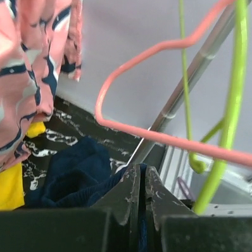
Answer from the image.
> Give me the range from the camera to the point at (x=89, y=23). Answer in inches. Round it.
23 in
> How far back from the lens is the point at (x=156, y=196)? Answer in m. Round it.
0.09 m
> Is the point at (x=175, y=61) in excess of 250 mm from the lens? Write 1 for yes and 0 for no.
1
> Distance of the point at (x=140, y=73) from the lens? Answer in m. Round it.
0.64 m
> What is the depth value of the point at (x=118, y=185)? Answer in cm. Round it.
11 cm
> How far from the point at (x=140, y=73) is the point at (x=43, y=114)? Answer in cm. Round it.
27 cm
